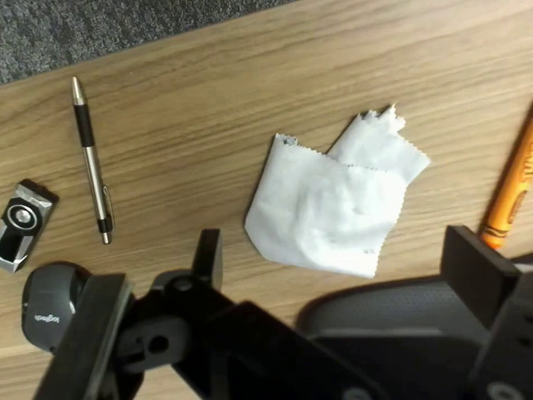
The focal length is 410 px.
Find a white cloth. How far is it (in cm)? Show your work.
Position in the image: (328, 200)
Endpoints: (309, 267), (364, 114)
Size in pixels = sqrt((364 - 309)**2 + (267 - 114)**2) = 163 px
Physical size ~ 12.2 cm
Depth = focal length * physical size / size in pixels = 410 * 12.2 / 163 = 30.7 cm
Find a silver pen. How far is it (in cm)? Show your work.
Position in the image: (98, 189)
Endpoints: (76, 77), (110, 242)
Size in pixels = sqrt((110 - 76)**2 + (242 - 77)**2) = 168 px
Physical size ~ 12.7 cm
Depth = focal length * physical size / size in pixels = 410 * 12.7 / 168 = 31.0 cm
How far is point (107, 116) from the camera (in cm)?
29.0
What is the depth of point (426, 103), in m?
0.273
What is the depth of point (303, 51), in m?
0.263
